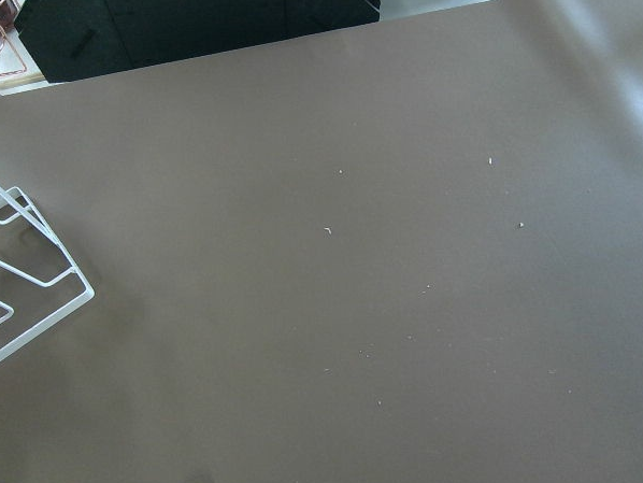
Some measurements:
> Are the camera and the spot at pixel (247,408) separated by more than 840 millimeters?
no
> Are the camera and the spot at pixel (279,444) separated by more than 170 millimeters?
yes
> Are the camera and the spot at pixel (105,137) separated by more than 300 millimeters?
yes
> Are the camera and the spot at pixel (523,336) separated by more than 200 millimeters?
yes
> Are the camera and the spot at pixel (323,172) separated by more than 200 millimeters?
yes
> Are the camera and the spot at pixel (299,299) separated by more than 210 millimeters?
yes
